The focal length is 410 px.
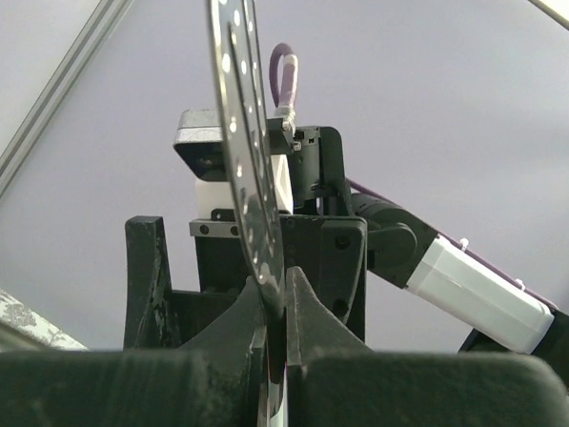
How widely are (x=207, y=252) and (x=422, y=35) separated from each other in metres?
0.68

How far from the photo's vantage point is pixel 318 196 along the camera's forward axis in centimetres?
31.3

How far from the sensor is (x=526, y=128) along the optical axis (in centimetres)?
75.0

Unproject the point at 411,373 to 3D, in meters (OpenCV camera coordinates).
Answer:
(0.010, 0.013, 0.032)

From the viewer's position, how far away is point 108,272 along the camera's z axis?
772mm

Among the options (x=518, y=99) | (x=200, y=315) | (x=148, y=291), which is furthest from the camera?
(x=518, y=99)

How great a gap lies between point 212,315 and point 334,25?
660mm

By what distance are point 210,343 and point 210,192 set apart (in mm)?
183

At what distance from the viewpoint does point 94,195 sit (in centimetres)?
77.1

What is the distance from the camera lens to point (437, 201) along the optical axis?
0.76 m

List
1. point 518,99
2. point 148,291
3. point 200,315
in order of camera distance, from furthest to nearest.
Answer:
point 518,99
point 200,315
point 148,291

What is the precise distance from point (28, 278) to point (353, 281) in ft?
2.54

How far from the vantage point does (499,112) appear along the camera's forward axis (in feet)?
2.46

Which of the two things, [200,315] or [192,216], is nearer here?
[200,315]

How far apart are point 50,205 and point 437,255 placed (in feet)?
2.34

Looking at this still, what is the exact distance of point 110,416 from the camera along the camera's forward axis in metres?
0.03

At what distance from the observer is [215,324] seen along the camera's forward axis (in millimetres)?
87

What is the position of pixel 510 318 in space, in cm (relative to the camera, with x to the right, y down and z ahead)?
(21.6, 10.1, 38.7)

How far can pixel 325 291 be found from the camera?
0.21 m

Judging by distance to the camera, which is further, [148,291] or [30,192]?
[30,192]

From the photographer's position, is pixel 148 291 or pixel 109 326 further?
pixel 109 326

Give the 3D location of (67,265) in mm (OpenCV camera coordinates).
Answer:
(-412, 99, 772)

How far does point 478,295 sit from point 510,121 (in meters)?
0.51
